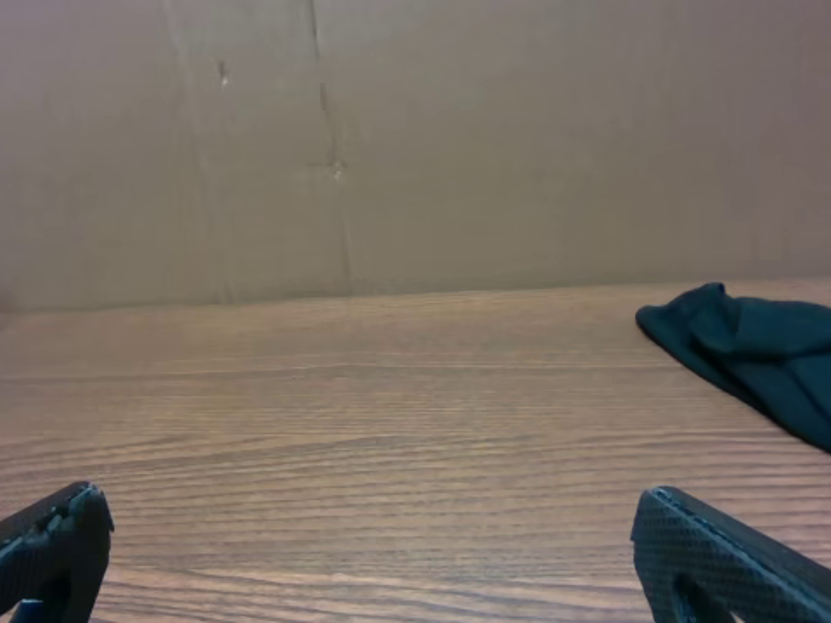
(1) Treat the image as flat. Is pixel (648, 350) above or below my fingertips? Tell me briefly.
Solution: Pixel (648, 350) appears above the fingertips in the image.
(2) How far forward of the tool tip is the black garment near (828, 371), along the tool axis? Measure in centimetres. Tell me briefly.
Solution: 24.9cm forward.
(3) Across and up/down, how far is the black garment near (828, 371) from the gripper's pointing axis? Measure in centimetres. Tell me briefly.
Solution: Move the gripper 30.2cm to the right and 12.0cm down.
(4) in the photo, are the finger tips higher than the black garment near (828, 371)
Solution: No.
